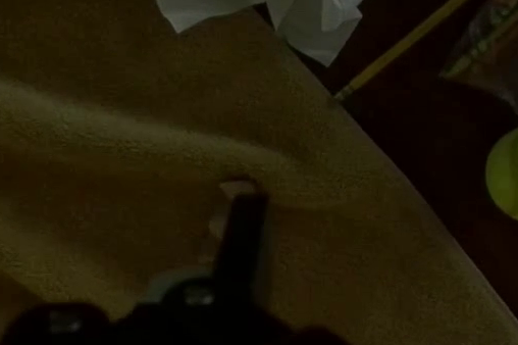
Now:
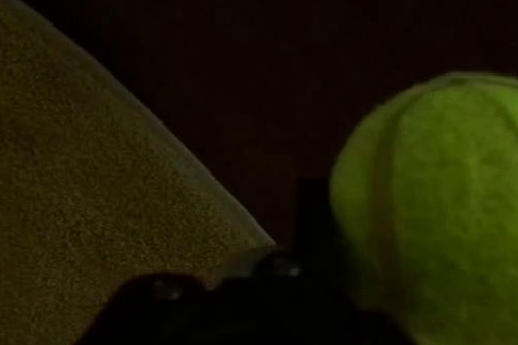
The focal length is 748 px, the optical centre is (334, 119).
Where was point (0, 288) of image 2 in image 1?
[341, 323]
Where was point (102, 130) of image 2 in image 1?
[416, 230]
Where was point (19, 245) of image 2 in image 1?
[358, 297]
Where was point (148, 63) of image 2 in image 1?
[441, 192]
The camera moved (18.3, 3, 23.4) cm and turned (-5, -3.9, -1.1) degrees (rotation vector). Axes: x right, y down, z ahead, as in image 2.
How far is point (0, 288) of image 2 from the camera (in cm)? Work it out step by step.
Match in image 1: (341, 323)
Lens distortion: small
Without the rotation = (341, 323) rotated by (5, 3.9, 1.1) degrees = (388, 255)
Parallax in x = 388 − 0 = 388 px
Pixels from centre = 388 − 334 = 54 px
Depth = (focal length × move right − pixels from centre × move ahead) ÷ parallax = (748 × 18.3 − 54 × 23.4) ÷ 388 = (13688.4 − 1263.6) ÷ 388 = 12424.8 ÷ 388 = 32.0 cm
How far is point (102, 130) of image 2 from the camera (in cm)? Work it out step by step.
Match in image 1: (416, 230)
Lens distortion: small
Without the rotation = (416, 230) rotated by (5, 3.9, 1.1) degrees = (465, 167)
Parallax in x = 465 − 102 = 363 px
Pixels from centre = 465 − 334 = 131 px
Depth = (focal length × move right − pixels from centre × move ahead) ÷ parallax = (748 × 18.3 − 131 × 23.4) ÷ 363 = (13688.4 − 3065.4) ÷ 363 = 10623 ÷ 363 = 29.3 cm
